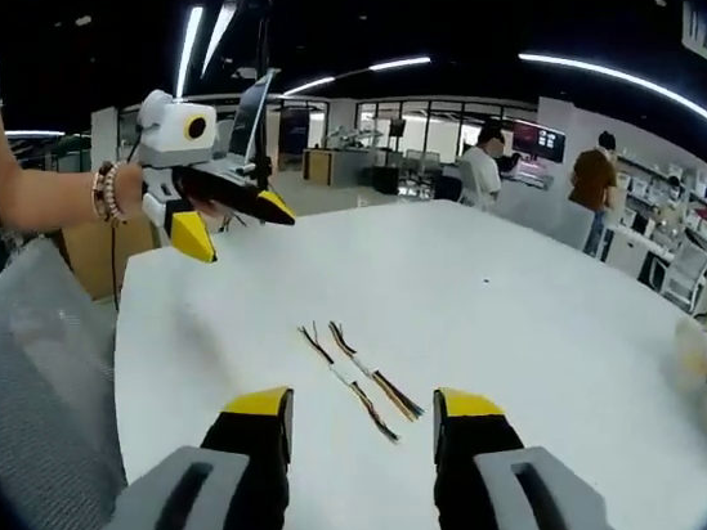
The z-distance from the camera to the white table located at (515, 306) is 0.40 metres.
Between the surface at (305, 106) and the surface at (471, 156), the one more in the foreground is the surface at (471, 156).
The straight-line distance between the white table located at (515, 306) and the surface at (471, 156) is 2.14 metres.
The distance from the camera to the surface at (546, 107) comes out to 3.75 metres.
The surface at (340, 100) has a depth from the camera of 5.61 metres.
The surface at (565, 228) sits 0.80 metres from the camera.
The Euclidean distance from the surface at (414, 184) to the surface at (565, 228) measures 4.45 metres.
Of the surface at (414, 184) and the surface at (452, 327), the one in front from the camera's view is the surface at (452, 327).
